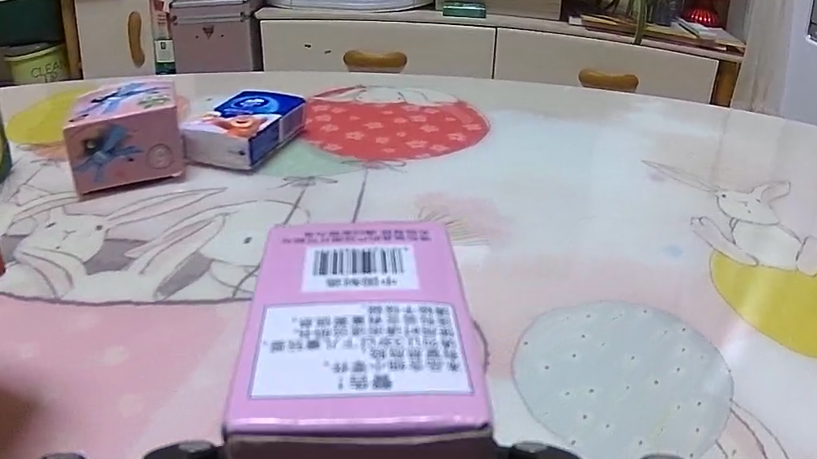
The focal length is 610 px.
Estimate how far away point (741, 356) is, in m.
0.211
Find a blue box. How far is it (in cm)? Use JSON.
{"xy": [250, 125], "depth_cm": 33.3}
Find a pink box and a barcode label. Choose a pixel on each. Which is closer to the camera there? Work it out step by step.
Pink box: pixel (359, 414), depth: about 9.3 cm
Barcode label: pixel (331, 268), depth: about 12.8 cm
Depths: 9.3 < 12.8
Closer: pink box
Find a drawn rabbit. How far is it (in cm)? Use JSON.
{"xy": [759, 239], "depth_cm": 28.4}
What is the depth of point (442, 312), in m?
0.115
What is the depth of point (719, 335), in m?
0.222
